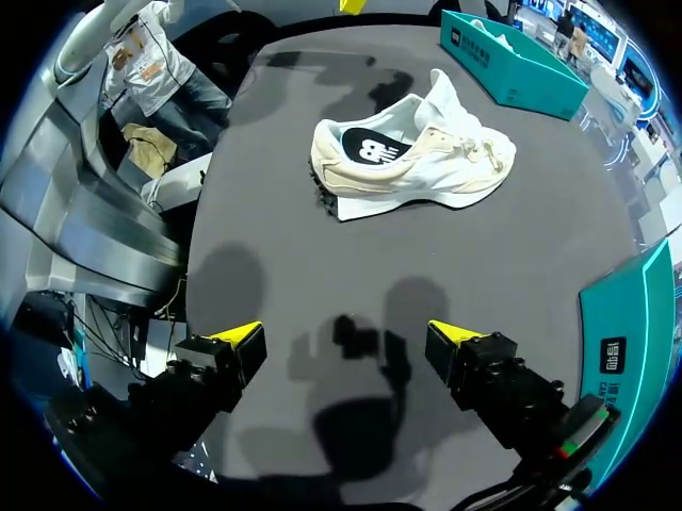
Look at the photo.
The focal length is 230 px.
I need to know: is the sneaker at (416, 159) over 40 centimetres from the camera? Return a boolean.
False
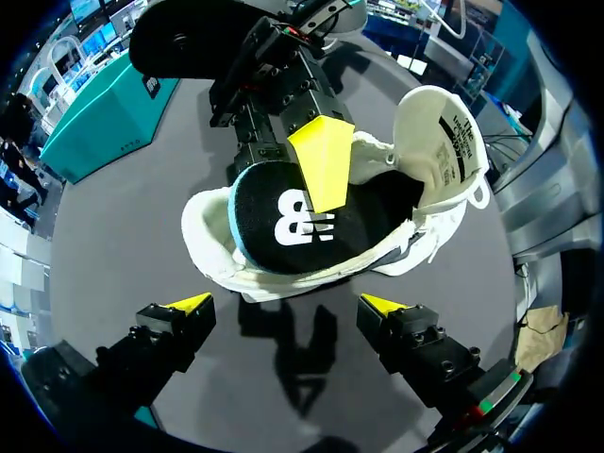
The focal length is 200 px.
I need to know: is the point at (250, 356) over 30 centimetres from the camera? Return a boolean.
False
